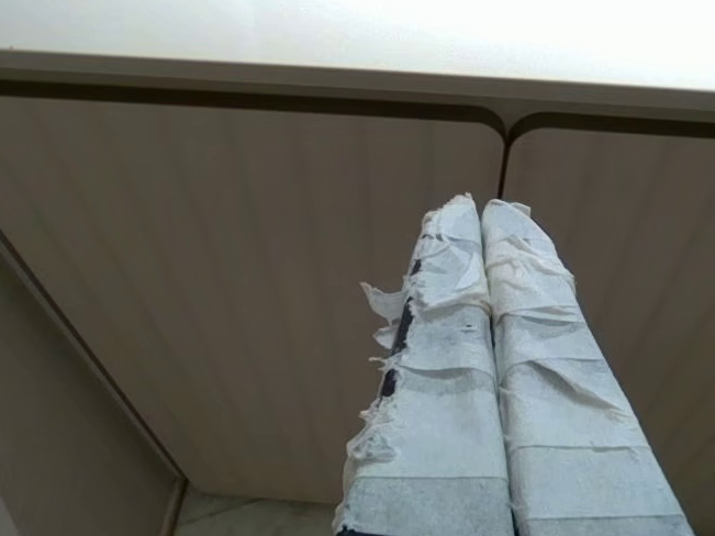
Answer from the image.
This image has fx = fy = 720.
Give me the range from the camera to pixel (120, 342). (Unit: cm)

79.5 centimeters.

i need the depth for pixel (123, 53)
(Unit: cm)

46.3 centimeters.

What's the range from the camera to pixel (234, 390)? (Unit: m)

0.865 meters.

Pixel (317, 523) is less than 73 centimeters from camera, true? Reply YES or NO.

NO.

